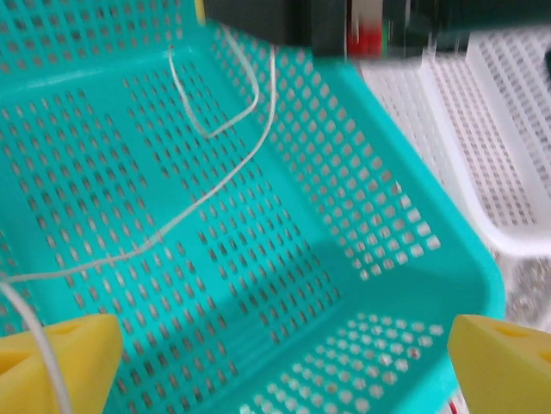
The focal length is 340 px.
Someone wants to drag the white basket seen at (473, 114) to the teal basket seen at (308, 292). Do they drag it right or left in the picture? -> left
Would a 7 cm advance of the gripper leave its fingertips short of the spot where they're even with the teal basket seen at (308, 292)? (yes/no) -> yes
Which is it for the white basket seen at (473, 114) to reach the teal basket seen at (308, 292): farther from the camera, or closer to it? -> closer
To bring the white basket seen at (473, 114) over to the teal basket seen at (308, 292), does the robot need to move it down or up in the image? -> down
